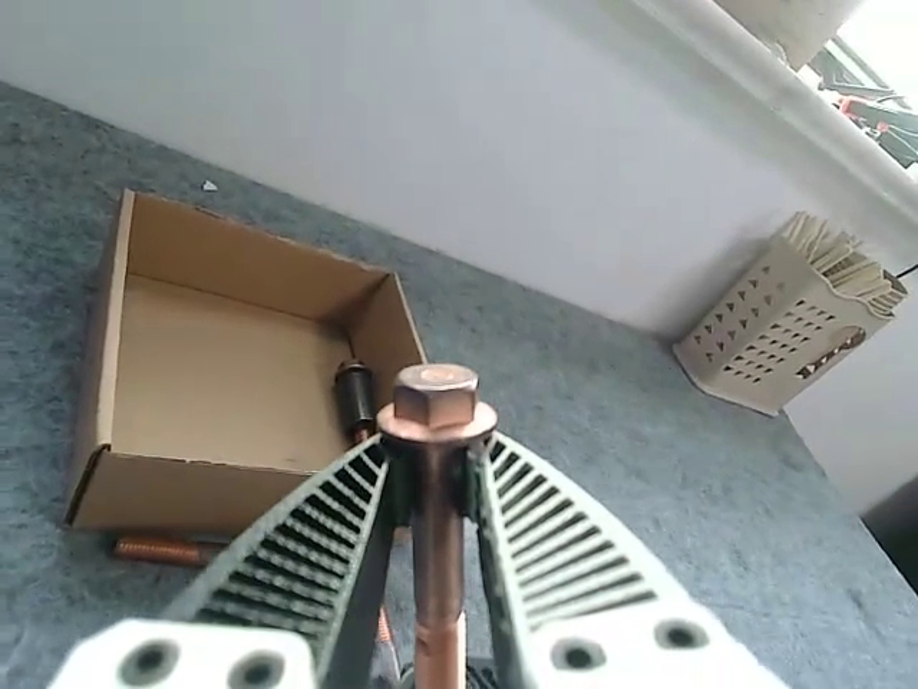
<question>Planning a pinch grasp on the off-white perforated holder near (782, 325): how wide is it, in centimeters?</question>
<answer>about 15.4 centimeters</answer>
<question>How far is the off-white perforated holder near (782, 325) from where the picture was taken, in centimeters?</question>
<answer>about 60.9 centimeters</answer>
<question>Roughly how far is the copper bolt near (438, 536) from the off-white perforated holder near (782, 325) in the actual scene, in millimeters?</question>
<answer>about 585 millimeters</answer>
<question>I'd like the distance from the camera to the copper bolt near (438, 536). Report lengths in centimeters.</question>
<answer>about 11.4 centimeters</answer>
